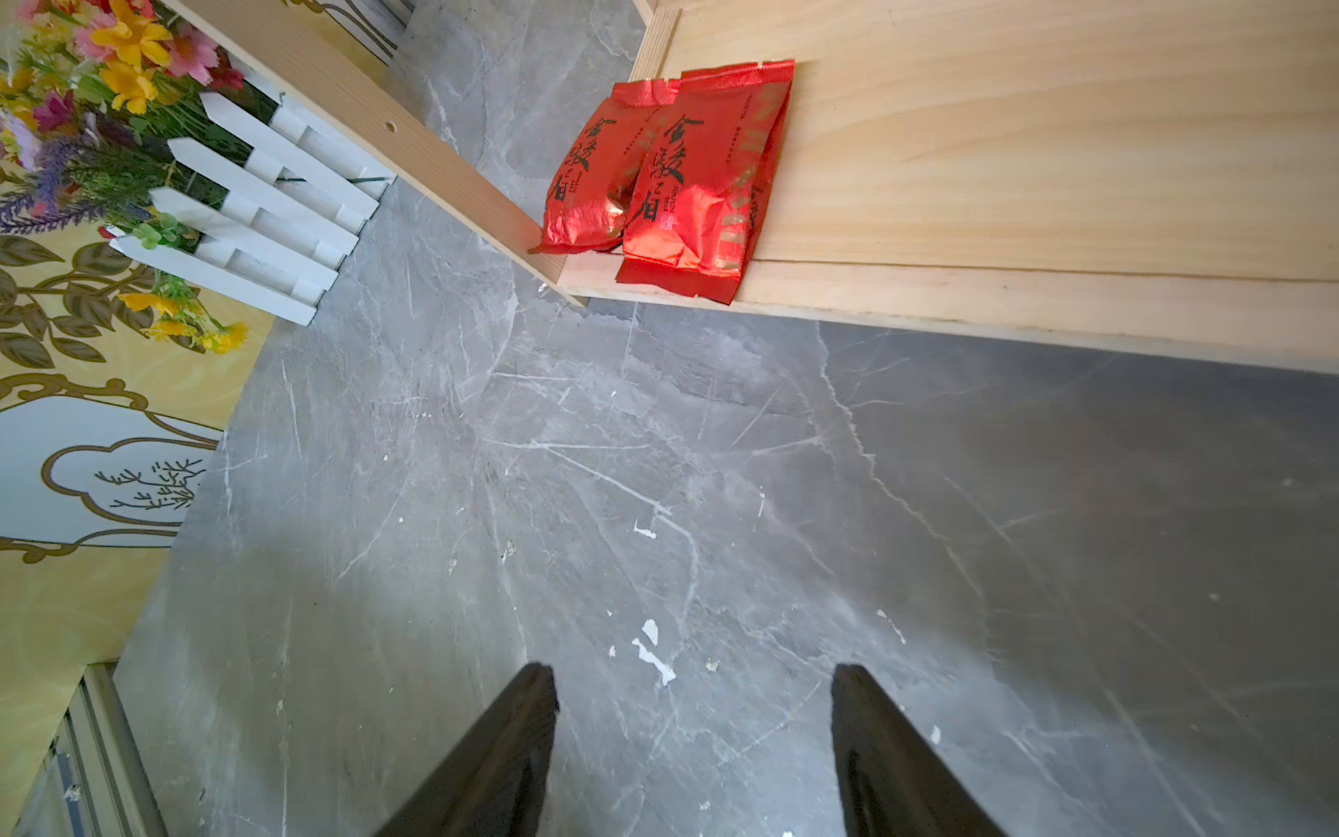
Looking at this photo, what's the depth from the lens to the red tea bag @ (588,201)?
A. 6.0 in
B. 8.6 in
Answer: B. 8.6 in
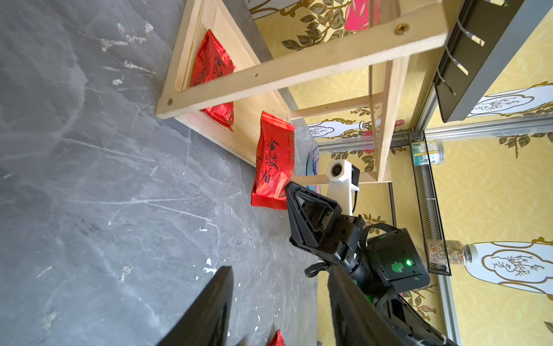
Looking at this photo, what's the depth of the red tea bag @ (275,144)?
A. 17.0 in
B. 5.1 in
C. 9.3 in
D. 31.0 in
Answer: C. 9.3 in
